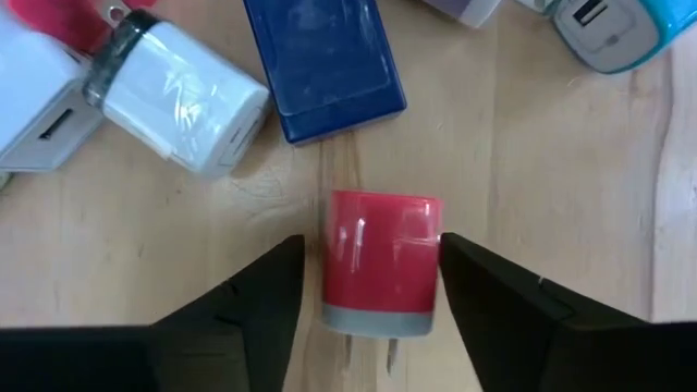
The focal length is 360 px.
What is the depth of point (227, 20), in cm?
11.2
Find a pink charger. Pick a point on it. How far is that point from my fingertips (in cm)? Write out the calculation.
Where the fingertips would meet: pixel (381, 253), depth ≈ 10.9 cm
Pink charger: pixel (383, 227), depth ≈ 8.8 cm
Forward = object depth - fingertip depth = 8.8 - 10.9 = -2.1 cm
Right of the fingertips ≈ -0.1 cm
Down from the fingertips ≈ -1.0 cm
Straight-line distance = √(forward² + right² + down²) = √((-2.1)² + (-0.1)² + (-1.0)²) = 2.3 cm
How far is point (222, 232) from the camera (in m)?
0.113
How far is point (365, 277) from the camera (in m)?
0.089
